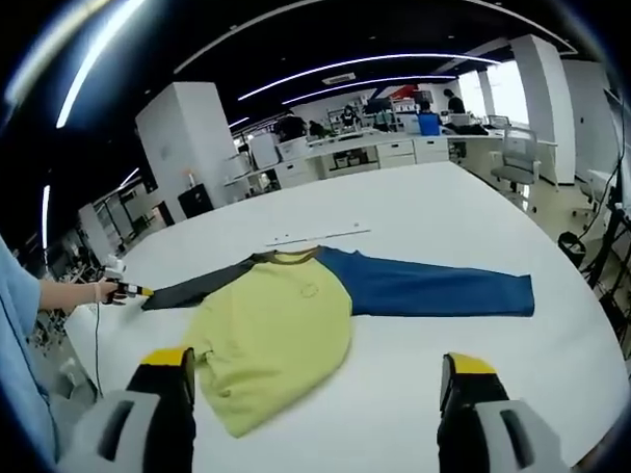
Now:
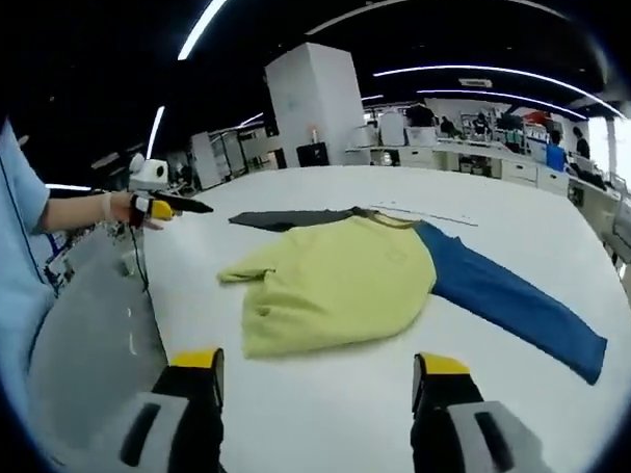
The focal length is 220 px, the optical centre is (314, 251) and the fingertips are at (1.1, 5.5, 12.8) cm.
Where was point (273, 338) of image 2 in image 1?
[246, 411]
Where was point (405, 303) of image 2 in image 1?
[336, 332]
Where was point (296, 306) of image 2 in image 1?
[249, 377]
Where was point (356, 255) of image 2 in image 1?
[274, 306]
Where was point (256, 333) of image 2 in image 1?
[229, 412]
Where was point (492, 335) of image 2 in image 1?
[426, 326]
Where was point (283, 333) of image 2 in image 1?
[251, 404]
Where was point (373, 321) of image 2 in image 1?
[318, 362]
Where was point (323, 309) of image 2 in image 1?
[273, 370]
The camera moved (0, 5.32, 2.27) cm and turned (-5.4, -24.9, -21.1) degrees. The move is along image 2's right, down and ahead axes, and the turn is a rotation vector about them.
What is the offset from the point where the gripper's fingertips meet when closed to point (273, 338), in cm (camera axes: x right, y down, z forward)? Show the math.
Match in image 1: (246, 411)
Lens distortion: too large to triangulate
Depth ~ 23.4 cm
Right of the camera ~ -4.6 cm
Down from the camera ~ 9.9 cm
Offset = (right, down, depth) - fingertips = (-4.6, 9.9, 23.4) - (1.1, 5.5, 12.8) = (-5.7, 4.4, 10.6) cm
Would the fingertips close on that exact spot? no
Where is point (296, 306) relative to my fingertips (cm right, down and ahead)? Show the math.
Match in image 1: (249, 377)
Lens distortion: too large to triangulate
Depth ~ 25.7 cm
Right of the camera ~ -2.1 cm
Down from the camera ~ 6.6 cm
Offset = (right, down, depth) - fingertips = (-2.1, 6.6, 25.7) - (1.1, 5.5, 12.8) = (-3.2, 1.1, 12.9) cm
Would the fingertips close on that exact spot? no
